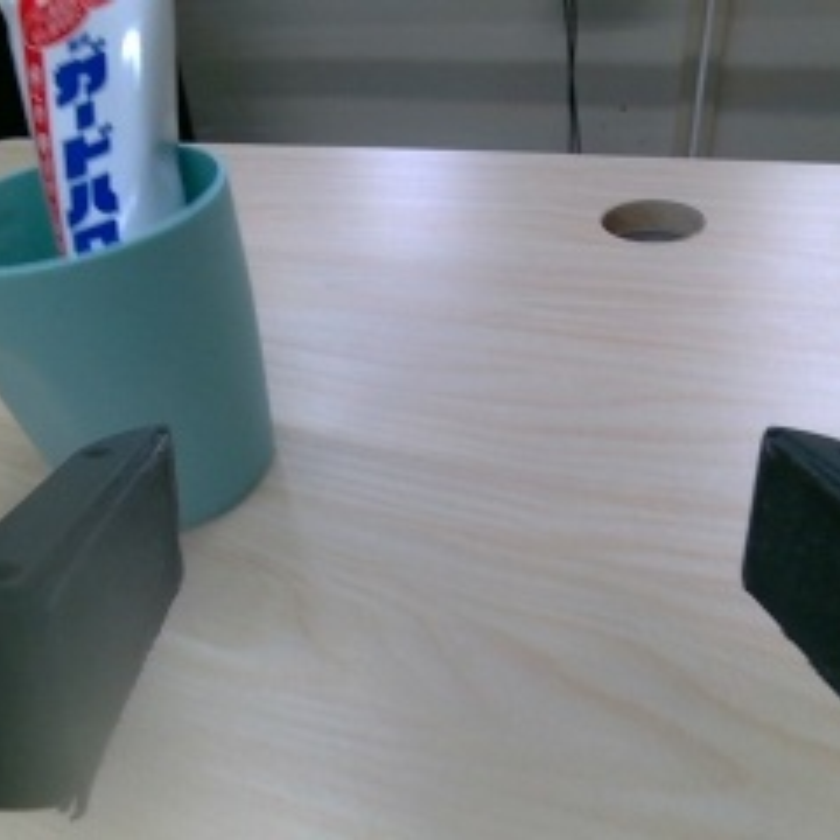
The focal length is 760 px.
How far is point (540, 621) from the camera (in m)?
0.205
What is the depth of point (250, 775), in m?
0.181
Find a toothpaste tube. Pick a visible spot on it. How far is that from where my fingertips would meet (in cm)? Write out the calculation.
Where the fingertips would meet: pixel (454, 463), depth ≈ 11.2 cm
Toothpaste tube: pixel (92, 43), depth ≈ 21.0 cm
Forward = object depth - fingertip depth = 21.0 - 11.2 = 9.8 cm
Right of the fingertips ≈ -9.3 cm
Down from the fingertips ≈ -11.1 cm
Total distance = √(forward² + right² + down²) = √(9.8² + (-9.3)² + (-11.1)²) = 17.5 cm
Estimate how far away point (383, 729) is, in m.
0.186
